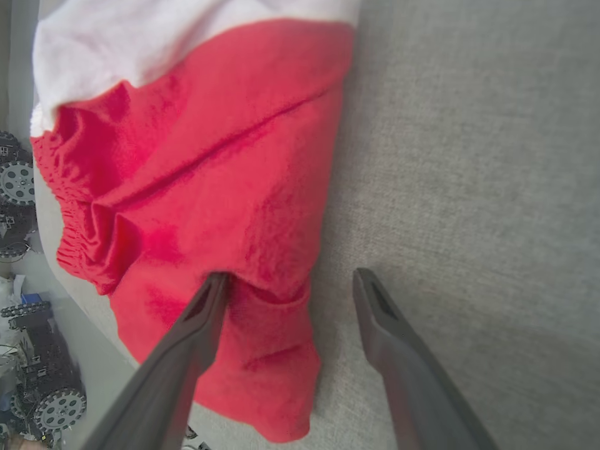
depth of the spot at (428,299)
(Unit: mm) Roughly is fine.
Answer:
about 88 mm
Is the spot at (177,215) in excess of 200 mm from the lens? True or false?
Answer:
false
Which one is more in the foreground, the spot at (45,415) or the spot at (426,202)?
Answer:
the spot at (426,202)
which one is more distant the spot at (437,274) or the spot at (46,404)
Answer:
the spot at (46,404)
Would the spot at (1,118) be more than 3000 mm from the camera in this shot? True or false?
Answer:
false
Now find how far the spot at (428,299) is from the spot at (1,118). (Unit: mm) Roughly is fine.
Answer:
about 2336 mm
